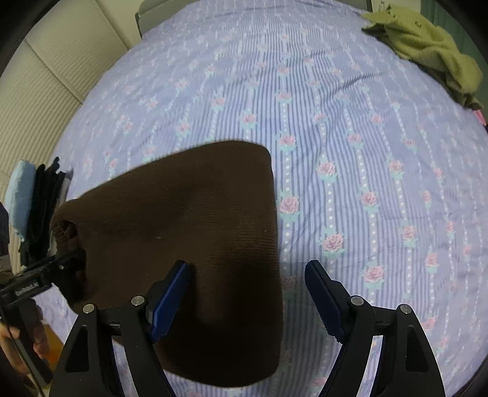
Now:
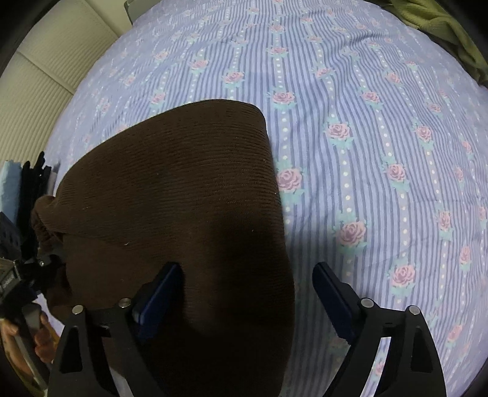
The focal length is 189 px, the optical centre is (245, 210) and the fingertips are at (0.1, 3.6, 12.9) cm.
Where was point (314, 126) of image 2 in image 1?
[309, 164]
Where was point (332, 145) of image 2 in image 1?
[321, 179]
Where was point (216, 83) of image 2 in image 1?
[234, 122]
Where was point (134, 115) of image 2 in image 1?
[162, 141]
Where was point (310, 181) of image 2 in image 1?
[304, 206]
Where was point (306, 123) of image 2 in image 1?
[303, 162]
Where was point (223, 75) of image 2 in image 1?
[240, 115]
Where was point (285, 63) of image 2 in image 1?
[289, 108]
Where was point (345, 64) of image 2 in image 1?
[337, 109]
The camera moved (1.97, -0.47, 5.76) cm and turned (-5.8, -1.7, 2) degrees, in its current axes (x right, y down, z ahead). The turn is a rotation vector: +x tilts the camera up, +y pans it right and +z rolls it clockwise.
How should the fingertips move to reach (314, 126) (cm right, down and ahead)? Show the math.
Match in image 1: (309, 164)
Lens distortion: too large to triangulate
Estimated depth ≈ 14.2 cm
Right of the camera ≈ 5.9 cm
Down from the camera ≈ -7.2 cm
Offset = (right, down, depth) − fingertips = (5.9, -7.2, 14.2) − (0.1, 3.6, 12.9) = (5.8, -10.8, 1.3) cm
Would closing now pinch that exact spot? no
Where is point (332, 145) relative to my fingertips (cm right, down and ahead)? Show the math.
Match in image 1: (321, 179)
Lens distortion: too large to triangulate
Estimated depth ≈ 13.6 cm
Right of the camera ≈ 7.1 cm
Down from the camera ≈ -5.3 cm
Offset = (right, down, depth) − fingertips = (7.1, -5.3, 13.6) − (0.1, 3.6, 12.9) = (7.0, -8.9, 0.7) cm
Would closing now pinch that exact spot? no
